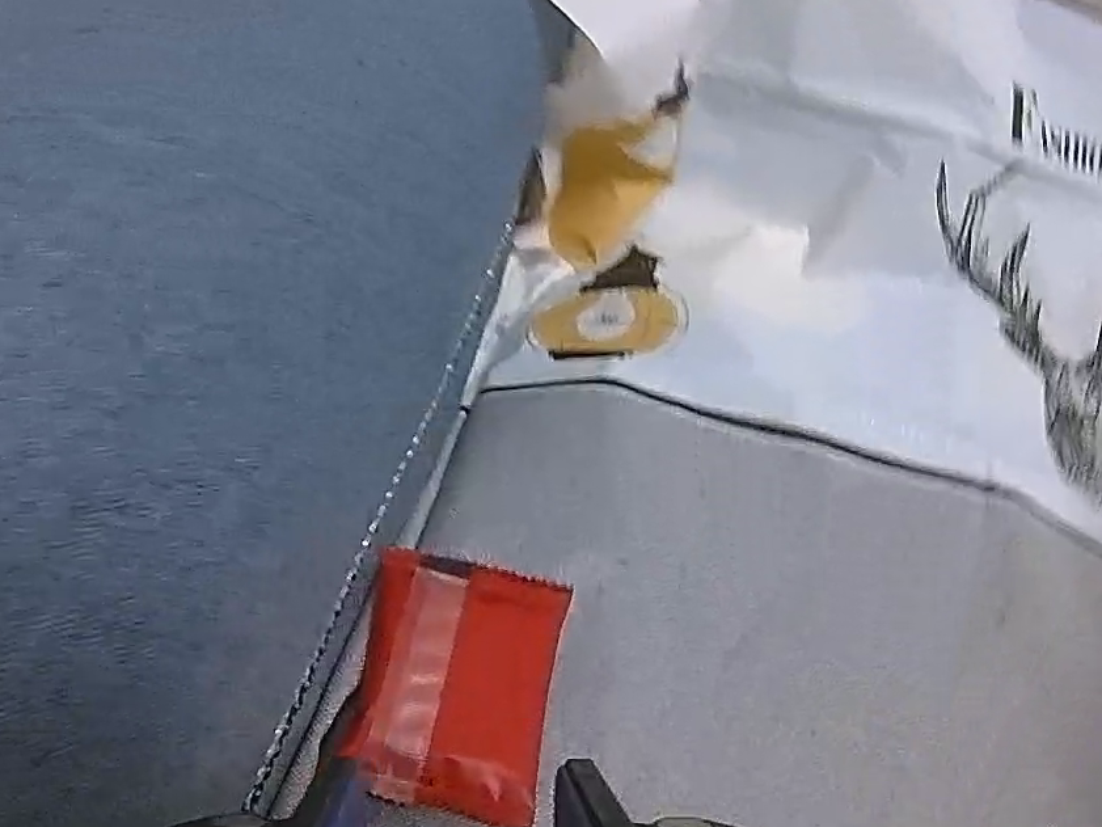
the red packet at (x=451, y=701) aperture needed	0.050 m
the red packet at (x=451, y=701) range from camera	0.259 m
